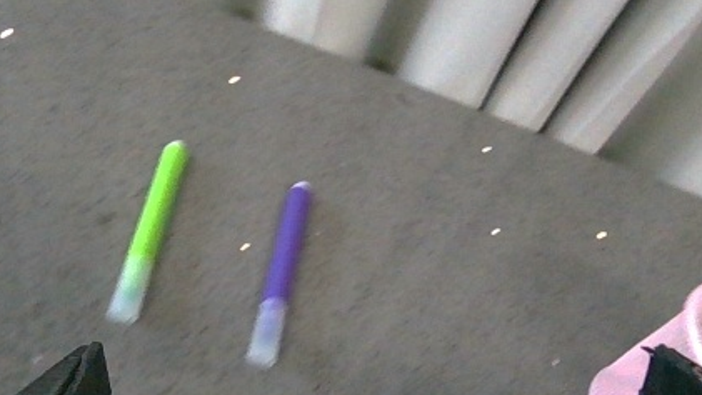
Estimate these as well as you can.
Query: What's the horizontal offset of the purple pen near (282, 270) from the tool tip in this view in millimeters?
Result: left: 25 mm
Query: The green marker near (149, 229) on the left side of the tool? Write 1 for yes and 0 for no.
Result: 1
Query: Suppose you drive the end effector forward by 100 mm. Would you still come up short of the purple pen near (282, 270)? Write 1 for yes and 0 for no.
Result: 1
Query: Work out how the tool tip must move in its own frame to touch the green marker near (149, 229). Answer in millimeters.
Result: left: 102 mm; down: 122 mm; forward: 260 mm
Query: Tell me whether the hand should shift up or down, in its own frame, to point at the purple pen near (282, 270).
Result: down
